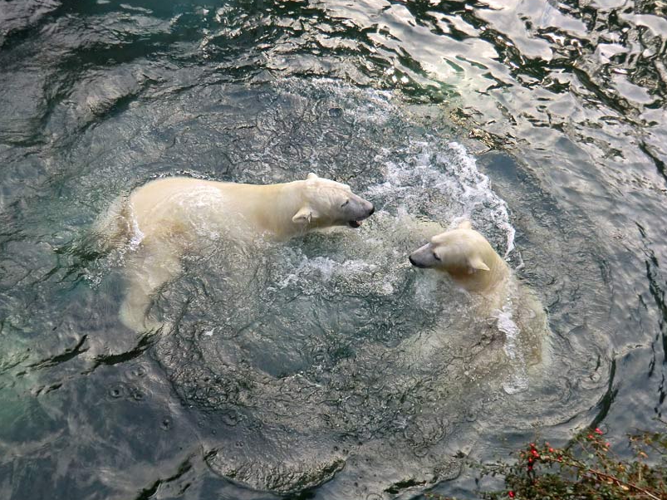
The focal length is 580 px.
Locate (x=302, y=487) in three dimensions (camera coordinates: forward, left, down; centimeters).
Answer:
(525, 28, 215)

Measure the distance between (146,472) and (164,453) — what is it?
219 mm

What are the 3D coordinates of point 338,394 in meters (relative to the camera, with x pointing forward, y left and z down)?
(5.93, -0.05, 1.47)

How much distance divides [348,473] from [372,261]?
286 centimetres

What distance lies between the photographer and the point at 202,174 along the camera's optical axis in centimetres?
828

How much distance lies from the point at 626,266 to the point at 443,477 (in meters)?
4.12

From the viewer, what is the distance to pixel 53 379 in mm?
5793

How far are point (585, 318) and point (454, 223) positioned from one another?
196 centimetres

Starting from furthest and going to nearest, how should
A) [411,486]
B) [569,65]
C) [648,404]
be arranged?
1. [569,65]
2. [648,404]
3. [411,486]

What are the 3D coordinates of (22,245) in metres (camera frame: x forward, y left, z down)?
(6.94, 3.71, -0.05)

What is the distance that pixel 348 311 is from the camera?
6.76 metres

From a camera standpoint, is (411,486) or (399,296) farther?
(399,296)

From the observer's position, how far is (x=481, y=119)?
9.86 metres

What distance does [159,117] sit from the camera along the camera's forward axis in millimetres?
8911

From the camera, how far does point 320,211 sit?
23.4 feet

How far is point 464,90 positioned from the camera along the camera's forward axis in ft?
34.0

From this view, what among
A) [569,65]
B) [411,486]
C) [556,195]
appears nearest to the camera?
[411,486]

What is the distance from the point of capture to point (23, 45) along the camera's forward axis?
9.65m

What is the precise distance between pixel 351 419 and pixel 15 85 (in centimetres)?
733

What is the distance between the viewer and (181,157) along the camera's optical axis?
844 centimetres

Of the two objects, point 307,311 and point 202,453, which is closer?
point 202,453

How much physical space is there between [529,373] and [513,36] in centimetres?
769
